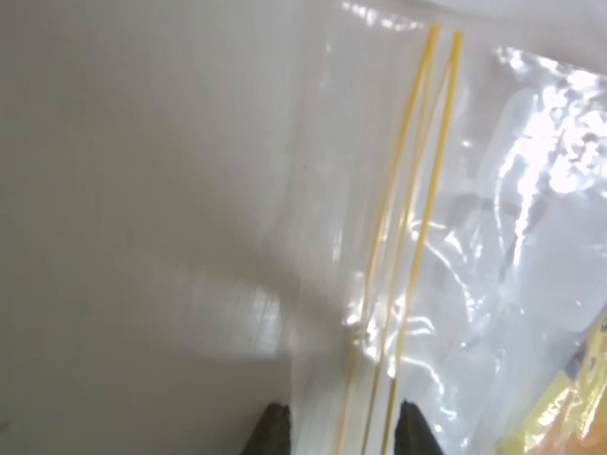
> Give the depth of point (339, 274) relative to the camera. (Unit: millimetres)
Around 93 millimetres.
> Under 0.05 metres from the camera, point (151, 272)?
No.
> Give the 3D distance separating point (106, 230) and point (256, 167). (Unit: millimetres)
About 28 millimetres apart.
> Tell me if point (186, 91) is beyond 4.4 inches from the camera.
No.
